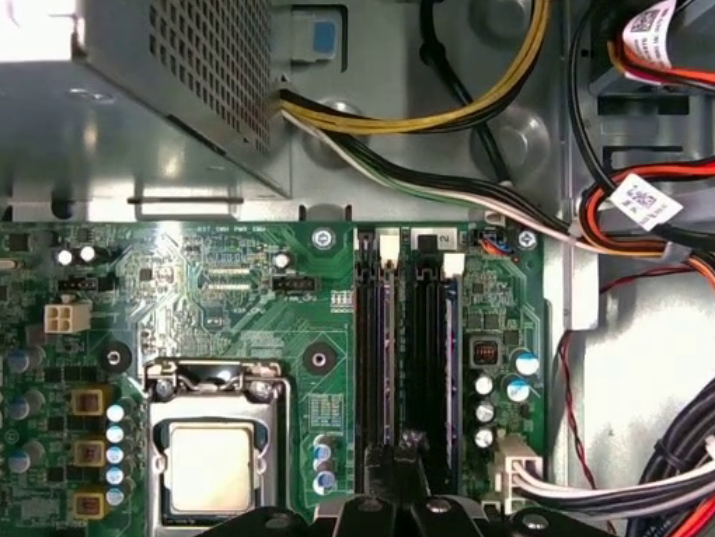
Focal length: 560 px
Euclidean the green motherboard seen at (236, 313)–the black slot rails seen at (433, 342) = 7 cm
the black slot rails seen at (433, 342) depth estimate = 19 cm
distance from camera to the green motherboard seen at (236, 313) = 20 cm
